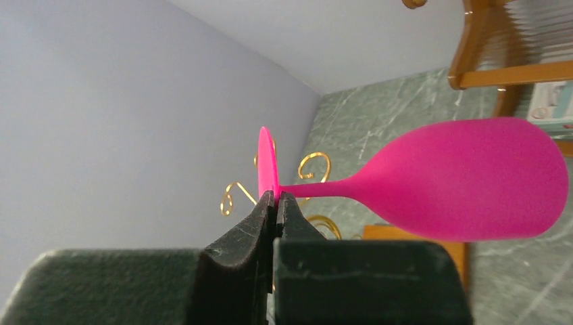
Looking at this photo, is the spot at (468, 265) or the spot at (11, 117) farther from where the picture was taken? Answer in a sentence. From the camera's viewpoint, the farther of the spot at (468, 265) and the spot at (11, 117) is the spot at (11, 117).
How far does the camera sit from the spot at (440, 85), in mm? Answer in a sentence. The range from the camera to the spot at (440, 85) is 623 mm.
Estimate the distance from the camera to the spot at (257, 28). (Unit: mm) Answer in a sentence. The spot at (257, 28) sits 766 mm from the camera.
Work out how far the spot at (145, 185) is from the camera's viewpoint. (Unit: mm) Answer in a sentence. The spot at (145, 185) lies at roughly 781 mm from the camera.
